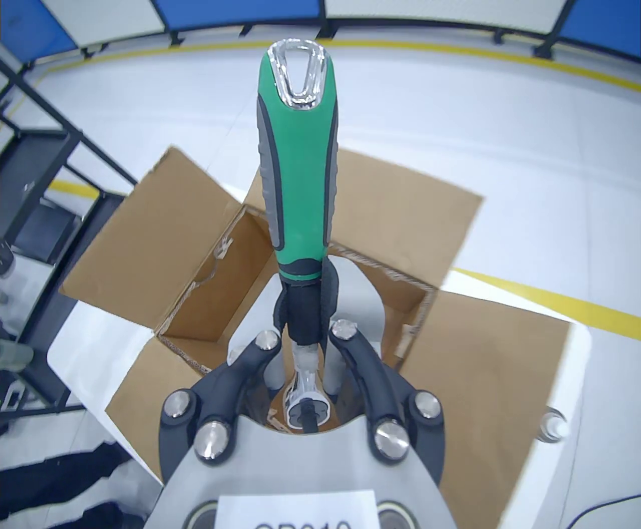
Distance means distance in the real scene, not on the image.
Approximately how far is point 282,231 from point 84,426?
5.447 feet

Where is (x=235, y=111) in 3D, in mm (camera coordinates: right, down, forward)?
(-498, -1047, 1624)

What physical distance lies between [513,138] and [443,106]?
415 millimetres

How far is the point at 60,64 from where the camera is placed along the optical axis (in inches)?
96.58

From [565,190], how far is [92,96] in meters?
3.481

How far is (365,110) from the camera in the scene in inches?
55.83

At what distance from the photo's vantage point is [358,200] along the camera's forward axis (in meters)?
0.316

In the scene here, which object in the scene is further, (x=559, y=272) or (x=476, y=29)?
(x=476, y=29)

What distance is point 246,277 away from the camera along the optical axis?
46.0 centimetres

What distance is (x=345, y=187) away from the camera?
323mm

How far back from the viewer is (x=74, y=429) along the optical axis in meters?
1.113

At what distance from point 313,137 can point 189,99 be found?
223.7 centimetres

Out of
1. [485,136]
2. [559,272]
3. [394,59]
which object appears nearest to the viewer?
[559,272]

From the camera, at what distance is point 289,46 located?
72 mm

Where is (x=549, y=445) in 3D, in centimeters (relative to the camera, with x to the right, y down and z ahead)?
(36.8, 27.2, 32.6)

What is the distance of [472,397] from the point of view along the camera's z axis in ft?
0.694

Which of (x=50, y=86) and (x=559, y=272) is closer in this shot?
(x=559, y=272)

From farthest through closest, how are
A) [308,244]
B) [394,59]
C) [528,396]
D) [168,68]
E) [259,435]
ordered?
[168,68] → [394,59] → [528,396] → [308,244] → [259,435]

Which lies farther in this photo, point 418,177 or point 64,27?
point 64,27

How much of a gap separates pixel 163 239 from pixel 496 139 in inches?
62.76

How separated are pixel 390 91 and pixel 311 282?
5.865ft

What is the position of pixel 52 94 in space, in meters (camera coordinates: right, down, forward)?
(-2.588, -1.749, 2.208)

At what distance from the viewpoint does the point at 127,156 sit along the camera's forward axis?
1.619m
